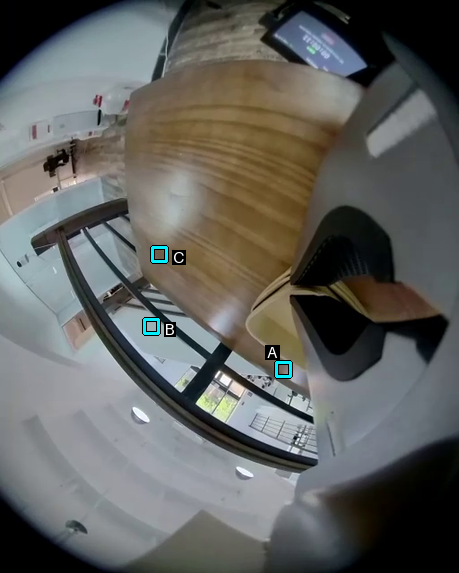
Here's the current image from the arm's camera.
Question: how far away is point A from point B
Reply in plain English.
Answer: Roughly 196.2 cm in a straight line.

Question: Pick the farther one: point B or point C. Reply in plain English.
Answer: That's point B.

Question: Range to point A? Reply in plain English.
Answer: 34.1 cm from the camera.

